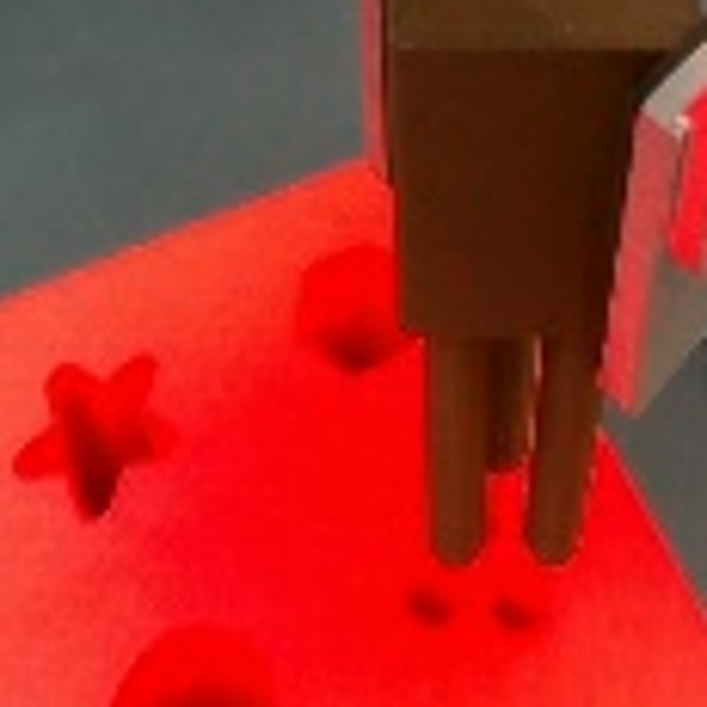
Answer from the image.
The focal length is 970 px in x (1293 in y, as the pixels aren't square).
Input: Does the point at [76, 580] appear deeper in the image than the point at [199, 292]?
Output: no
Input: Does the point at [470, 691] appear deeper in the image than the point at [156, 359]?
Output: no
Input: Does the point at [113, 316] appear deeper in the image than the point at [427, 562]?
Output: yes
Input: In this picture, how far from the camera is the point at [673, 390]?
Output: approx. 30.7 cm
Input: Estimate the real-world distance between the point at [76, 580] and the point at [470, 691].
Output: approx. 9.1 cm
